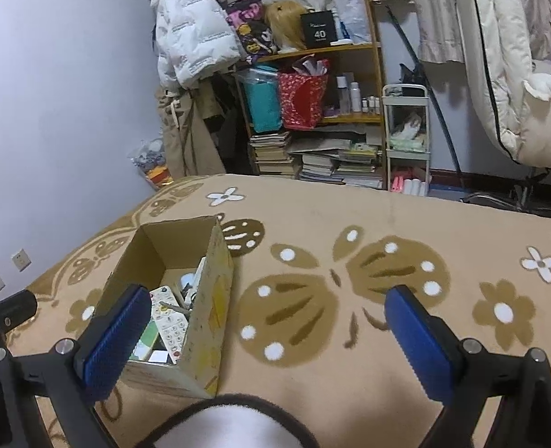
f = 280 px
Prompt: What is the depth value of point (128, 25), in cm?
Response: approx. 111.3 centimetres

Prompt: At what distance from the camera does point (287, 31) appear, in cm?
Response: approx. 103.2 centimetres

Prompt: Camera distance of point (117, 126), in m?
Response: approx. 1.263 metres

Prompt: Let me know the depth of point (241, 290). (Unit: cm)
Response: approx. 42.5 centimetres

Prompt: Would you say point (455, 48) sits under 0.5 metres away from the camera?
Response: no

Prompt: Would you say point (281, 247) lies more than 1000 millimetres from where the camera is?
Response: no

